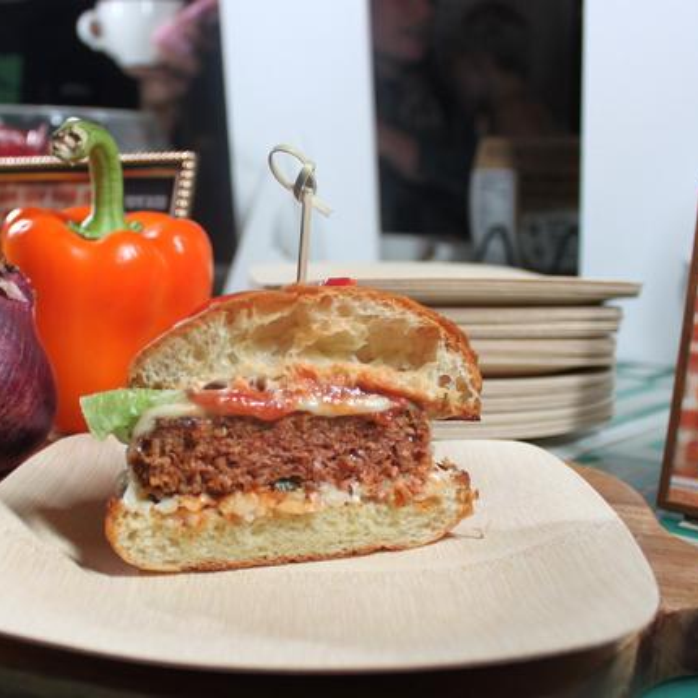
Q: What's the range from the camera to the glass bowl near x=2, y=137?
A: Estimated at 74.8 cm.
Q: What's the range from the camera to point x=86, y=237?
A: Estimated at 55.3 cm.
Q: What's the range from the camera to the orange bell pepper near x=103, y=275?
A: Estimated at 54.5 cm.
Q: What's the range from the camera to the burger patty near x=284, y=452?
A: Estimated at 41.0 cm.
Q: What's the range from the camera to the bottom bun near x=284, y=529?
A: Estimated at 40.6 cm.
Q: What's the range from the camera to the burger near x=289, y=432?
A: Estimated at 40.9 cm.
